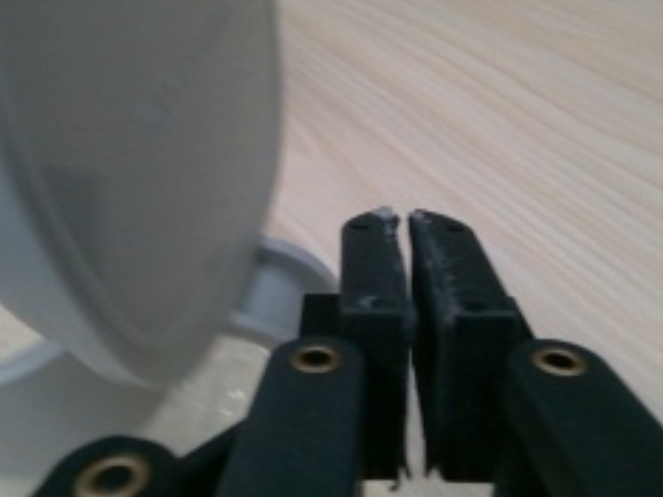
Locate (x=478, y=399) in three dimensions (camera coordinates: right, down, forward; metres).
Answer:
(0.018, 0.019, 0.077)

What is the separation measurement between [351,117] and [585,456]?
25.8 cm

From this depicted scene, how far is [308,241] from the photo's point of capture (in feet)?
0.817

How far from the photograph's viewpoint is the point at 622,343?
204 mm

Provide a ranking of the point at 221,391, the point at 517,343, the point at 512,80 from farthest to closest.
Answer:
the point at 512,80
the point at 221,391
the point at 517,343

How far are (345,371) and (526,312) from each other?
0.163 m

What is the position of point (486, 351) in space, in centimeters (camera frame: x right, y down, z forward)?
(1.9, 1.2, 7.5)

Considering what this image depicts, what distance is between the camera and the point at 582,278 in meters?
0.222

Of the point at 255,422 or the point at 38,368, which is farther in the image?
the point at 38,368

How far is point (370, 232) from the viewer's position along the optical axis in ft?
0.329

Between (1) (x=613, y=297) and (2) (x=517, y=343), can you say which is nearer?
(2) (x=517, y=343)

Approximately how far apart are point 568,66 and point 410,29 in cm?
9.2

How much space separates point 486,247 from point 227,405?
0.112 m

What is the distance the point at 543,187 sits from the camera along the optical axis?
0.833 ft

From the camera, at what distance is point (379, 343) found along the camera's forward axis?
0.077 metres

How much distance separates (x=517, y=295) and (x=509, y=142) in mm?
86

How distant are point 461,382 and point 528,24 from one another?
1.030 ft

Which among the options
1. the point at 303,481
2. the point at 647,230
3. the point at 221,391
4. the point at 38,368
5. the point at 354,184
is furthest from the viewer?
the point at 354,184

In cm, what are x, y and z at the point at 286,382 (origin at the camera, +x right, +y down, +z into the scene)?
(-0.5, 1.4, 6.7)

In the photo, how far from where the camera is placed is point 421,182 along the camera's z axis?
0.867ft

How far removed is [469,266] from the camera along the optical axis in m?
0.086

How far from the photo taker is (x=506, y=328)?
7.4cm

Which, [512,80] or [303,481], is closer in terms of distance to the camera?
[303,481]
